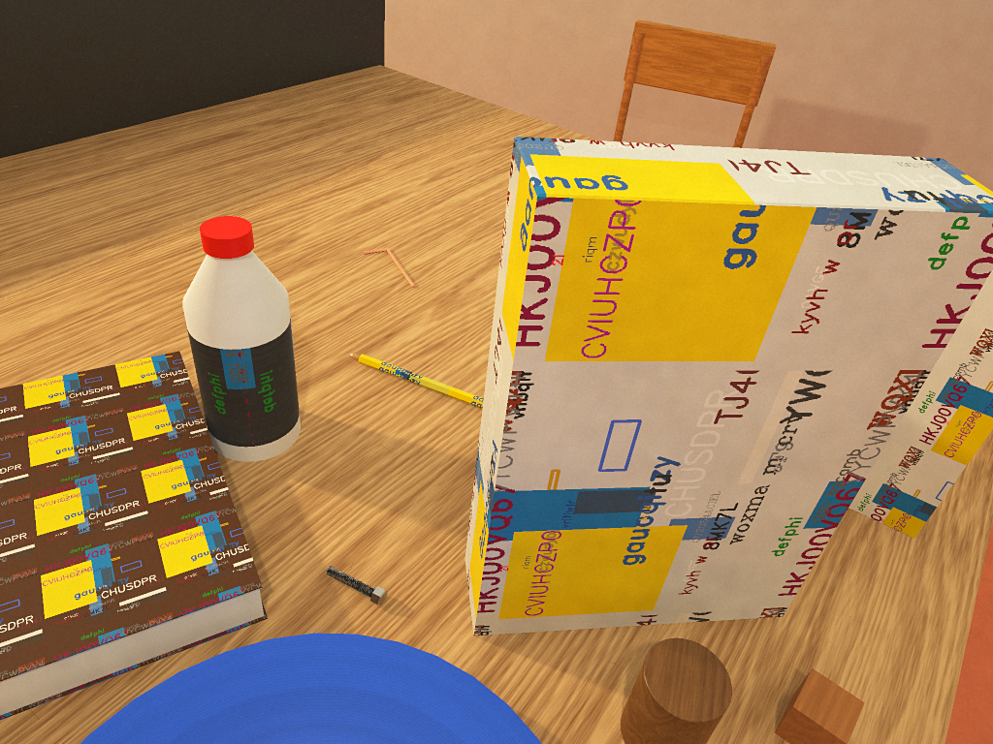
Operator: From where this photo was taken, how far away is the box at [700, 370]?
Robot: About 31.6 cm from the camera.
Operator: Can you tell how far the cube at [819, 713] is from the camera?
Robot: Somewhere near 38.0 cm.
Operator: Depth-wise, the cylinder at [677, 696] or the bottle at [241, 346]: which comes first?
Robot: The cylinder is closer to the camera.
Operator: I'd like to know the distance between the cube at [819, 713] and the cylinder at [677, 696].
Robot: Approximately 9.1 cm.
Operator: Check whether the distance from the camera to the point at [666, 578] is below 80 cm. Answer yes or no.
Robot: Yes.
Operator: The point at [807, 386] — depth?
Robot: The depth is 33.1 cm.
